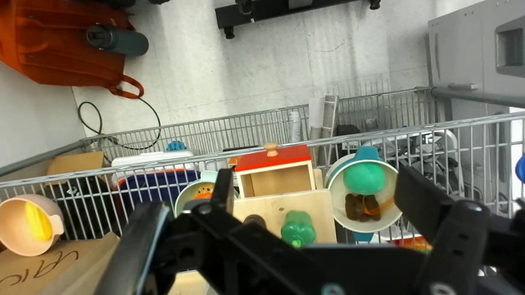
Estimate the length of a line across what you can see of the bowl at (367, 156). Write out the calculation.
True size ≈ 13.6 cm
Edge pixels: (353, 154), (376, 231)
Apparent size = √((376 − 353)² + (231 − 154)²) = 80 px
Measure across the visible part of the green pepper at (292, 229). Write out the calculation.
True size ≈ 4.3 cm
Edge pixels: (281, 233), (312, 223)
Apparent size = √((312 − 281)² + (233 − 223)²) = 33 px
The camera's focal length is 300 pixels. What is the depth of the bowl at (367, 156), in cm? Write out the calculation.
Depth = focal length × true size ÷ apparent size = 300 × 13.6 ÷ 80 = 51.0 cm
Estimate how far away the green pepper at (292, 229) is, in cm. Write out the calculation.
Depth = focal length × true size ÷ apparent size = 300 × 4.3 ÷ 33 = 39.1 cm
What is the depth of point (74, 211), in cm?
64.5
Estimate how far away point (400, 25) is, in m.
1.126
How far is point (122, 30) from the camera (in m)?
1.061
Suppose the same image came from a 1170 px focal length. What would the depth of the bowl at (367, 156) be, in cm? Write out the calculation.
Depth = focal length × true size ÷ apparent size = 1170 × 13.6 ÷ 80 = 198.9 cm
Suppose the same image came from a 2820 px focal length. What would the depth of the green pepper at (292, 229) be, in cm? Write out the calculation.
Depth = focal length × true size ÷ apparent size = 2820 × 4.3 ÷ 33 = 367.5 cm
